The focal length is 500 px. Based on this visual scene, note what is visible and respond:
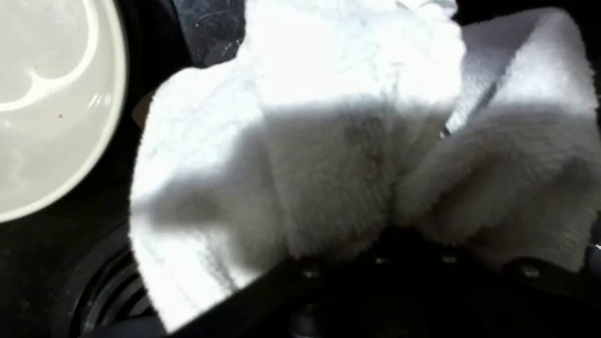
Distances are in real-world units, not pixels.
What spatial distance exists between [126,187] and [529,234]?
25.1 centimetres

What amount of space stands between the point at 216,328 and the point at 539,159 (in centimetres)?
8.6

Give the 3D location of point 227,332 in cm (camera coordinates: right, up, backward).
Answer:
(-1.4, -3.2, -9.7)

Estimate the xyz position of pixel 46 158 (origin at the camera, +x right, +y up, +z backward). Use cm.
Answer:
(-13.4, 0.5, -26.1)

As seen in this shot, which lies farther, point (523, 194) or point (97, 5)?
point (97, 5)

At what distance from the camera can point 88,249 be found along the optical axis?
324 millimetres

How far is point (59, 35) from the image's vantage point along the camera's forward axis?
0.273 m

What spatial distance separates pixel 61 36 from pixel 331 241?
22.1 centimetres

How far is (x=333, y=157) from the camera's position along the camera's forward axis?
12.6 centimetres

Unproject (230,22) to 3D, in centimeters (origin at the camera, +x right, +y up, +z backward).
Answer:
(-4.1, 8.5, -28.9)

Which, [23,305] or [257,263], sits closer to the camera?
[257,263]

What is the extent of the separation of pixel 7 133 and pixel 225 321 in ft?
0.783

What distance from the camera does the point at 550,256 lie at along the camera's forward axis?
0.129m

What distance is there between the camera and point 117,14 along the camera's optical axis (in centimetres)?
20.6

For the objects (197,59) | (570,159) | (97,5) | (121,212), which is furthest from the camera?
(121,212)

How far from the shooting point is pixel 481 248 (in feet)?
0.441

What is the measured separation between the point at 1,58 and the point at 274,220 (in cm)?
22.5

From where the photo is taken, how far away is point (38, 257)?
32.4cm

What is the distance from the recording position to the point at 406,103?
0.129 m

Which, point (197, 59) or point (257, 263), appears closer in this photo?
point (257, 263)

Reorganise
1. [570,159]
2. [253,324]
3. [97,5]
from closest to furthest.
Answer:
1. [253,324]
2. [570,159]
3. [97,5]

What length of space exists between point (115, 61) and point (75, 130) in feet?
0.246

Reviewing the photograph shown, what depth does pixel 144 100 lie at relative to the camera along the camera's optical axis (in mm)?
284
